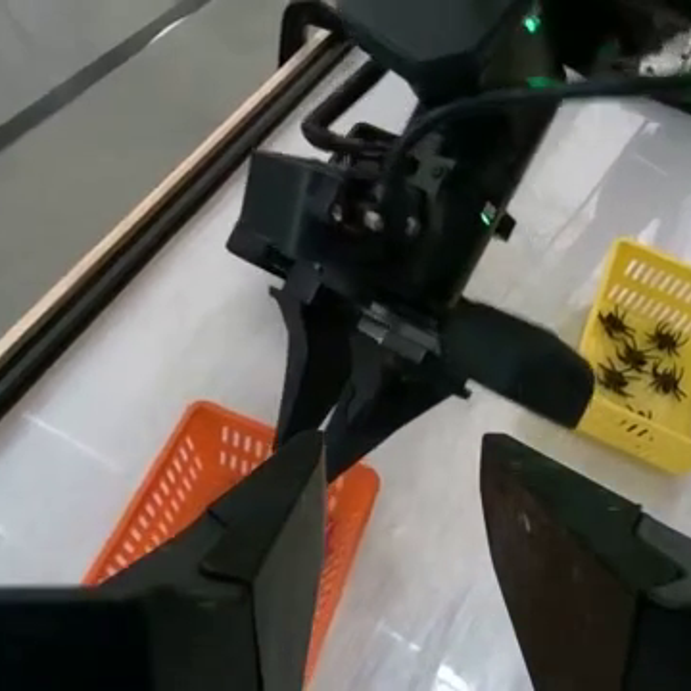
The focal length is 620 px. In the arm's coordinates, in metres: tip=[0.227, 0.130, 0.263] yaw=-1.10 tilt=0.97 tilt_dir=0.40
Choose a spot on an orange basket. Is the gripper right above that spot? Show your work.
Orange basket: pixel (217, 448)
Going straight down, the gripper lands at: (313, 679)
Offset right in the image ≈ -0.062 m
Offset up in the image ≈ 0.117 m
Image right, in the arm's axes = (cos(yaw), sin(yaw)) = (cos(-1.10), sin(-1.10)) = (0.454, -0.891)
Image up, in the arm's axes = (-sin(yaw), cos(yaw)) = (0.891, 0.454)
Move = offset right * image right + offset up * image up = -0.062 * (0.454, -0.891) + 0.117 * (0.891, 0.454) = (0.076, 0.108) m
Goal = tip + move = (0.227, 0.130) + (0.076, 0.108) = (0.303, 0.238) m
Distance to move = sqrt(0.076^2 + 0.108^2) = 0.132 m
Lined up (within 0.02 m)? 0.132 >= 0.02, so no
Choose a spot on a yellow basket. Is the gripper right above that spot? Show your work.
Yellow basket: pixel (643, 423)
Going straight down, the gripper lands at: (313, 679)
Offset right in the image ≈ 0.194 m
Offset up in the image ≈ 0.136 m
Image right, in the arm's axes = (cos(yaw), sin(yaw)) = (cos(-1.10), sin(-1.10)) = (0.454, -0.891)
Image up, in the arm's axes = (-sin(yaw), cos(yaw)) = (0.891, 0.454)
Move = offset right * image right + offset up * image up = 0.194 * (0.454, -0.891) + 0.136 * (0.891, 0.454) = (0.209, -0.111) m
Goal = tip + move = (0.227, 0.130) + (0.209, -0.111) = (0.436, 0.019) m
Distance to move = sqrt(0.209^2 + (-0.111)^2) = 0.237 m
Lined up (within 0.02 m)? 0.237 >= 0.02, so no
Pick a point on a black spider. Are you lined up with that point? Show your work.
Black spider: pixel (665, 375)
Going straight down, the gripper lands at: (313, 679)
Offset right in the image ≈ 0.255 m
Offset up in the image ≈ 0.206 m
Image right, in the arm's axes = (cos(yaw), sin(yaw)) = (cos(-1.10), sin(-1.10)) = (0.454, -0.891)
Image up, in the arm's axes = (-sin(yaw), cos(yaw)) = (0.891, 0.454)
Move = offset right * image right + offset up * image up = 0.255 * (0.454, -0.891) + 0.206 * (0.891, 0.454) = (0.299, -0.134) m
Goal = tip + move = (0.227, 0.130) + (0.299, -0.134) = (0.526, -0.004) m
Distance to move = sqrt(0.299^2 + (-0.134)^2) = 0.328 m
Lined up (within 0.02 m)? 0.328 >= 0.02, so no
